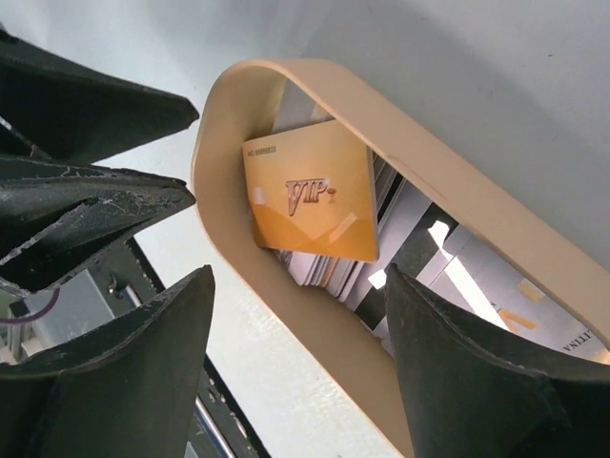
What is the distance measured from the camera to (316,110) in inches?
6.47

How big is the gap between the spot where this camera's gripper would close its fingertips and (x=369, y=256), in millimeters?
27

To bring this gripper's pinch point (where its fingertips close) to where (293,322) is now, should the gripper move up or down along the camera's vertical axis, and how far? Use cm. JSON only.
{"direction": "down", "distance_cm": 2.6}

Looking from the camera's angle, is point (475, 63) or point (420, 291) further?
point (475, 63)

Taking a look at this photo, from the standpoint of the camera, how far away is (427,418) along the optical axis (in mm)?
100

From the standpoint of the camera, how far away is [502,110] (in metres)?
0.14

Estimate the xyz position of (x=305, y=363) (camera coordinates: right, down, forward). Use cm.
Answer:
(0.0, 8.6, 26.4)

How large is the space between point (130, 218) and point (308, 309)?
0.09 metres

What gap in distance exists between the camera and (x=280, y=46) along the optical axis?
0.19 meters

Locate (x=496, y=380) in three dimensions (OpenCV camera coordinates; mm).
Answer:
(31, 24, 66)

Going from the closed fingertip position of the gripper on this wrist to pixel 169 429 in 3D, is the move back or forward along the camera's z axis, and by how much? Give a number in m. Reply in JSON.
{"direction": "back", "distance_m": 0.051}

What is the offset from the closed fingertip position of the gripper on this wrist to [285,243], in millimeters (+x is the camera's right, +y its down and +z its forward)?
(-7, -10, 43)

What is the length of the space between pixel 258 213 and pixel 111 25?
0.609 ft

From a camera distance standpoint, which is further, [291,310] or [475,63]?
[291,310]

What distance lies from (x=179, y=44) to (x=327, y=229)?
154 millimetres

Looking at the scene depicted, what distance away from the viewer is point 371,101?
15.1 cm

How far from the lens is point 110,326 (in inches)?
3.58

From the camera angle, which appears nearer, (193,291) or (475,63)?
(193,291)

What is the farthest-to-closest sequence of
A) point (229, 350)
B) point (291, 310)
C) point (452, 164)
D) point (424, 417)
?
point (229, 350) → point (291, 310) → point (452, 164) → point (424, 417)

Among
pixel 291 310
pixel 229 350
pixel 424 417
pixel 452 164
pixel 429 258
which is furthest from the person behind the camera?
pixel 229 350

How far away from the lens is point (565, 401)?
1.91 inches

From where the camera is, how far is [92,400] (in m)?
0.06

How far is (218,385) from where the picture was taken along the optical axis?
35.5 cm

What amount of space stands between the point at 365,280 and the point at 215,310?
0.538ft

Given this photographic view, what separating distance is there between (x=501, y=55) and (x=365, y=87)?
48 mm

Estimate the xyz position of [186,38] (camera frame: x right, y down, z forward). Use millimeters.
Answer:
(-68, -109, 234)

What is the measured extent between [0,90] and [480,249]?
20.0 cm
